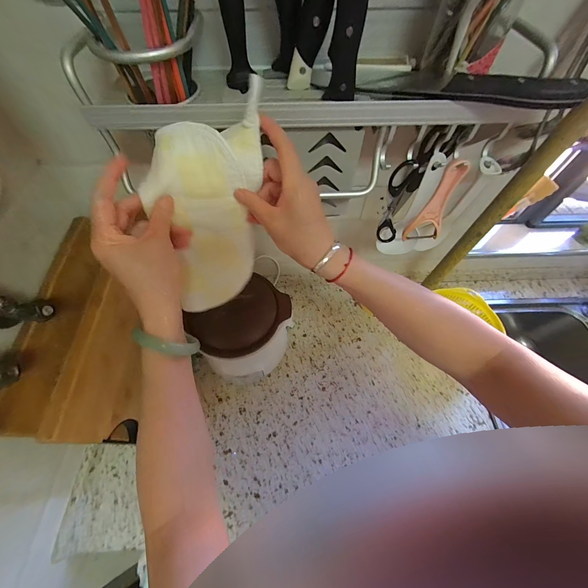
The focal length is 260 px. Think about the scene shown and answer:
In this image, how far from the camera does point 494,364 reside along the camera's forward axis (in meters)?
0.265

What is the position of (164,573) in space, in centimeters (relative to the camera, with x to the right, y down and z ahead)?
(-11.1, 24.1, 22.5)

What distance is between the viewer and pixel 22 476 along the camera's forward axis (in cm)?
41.8

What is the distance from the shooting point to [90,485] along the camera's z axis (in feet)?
1.753

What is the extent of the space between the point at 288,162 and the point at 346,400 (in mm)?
560

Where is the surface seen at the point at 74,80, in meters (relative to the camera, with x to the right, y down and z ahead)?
(-0.222, -0.216, 0.265)

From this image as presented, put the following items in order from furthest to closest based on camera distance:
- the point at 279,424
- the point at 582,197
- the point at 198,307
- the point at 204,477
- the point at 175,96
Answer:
the point at 582,197 > the point at 279,424 > the point at 198,307 > the point at 175,96 > the point at 204,477

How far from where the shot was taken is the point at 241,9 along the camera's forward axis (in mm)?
269

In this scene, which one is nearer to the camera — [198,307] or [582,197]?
[198,307]

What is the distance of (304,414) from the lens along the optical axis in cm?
62.0

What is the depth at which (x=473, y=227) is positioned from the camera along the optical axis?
52.0 cm

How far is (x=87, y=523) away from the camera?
1.695 ft

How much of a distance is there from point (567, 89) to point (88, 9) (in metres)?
0.440

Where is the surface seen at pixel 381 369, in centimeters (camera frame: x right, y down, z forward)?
(22.5, 19.6, 67.7)

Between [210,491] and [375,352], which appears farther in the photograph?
[375,352]

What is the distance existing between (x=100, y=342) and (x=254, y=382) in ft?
1.187

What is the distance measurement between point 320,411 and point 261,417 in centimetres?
14.0

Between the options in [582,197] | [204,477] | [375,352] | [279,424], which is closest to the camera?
[204,477]

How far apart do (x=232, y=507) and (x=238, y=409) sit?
0.185 metres

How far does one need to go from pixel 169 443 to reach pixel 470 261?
0.932 meters

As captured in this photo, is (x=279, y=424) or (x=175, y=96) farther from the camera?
(x=279, y=424)

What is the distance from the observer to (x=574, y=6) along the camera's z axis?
0.312m

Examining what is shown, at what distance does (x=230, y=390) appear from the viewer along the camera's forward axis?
64.7 centimetres
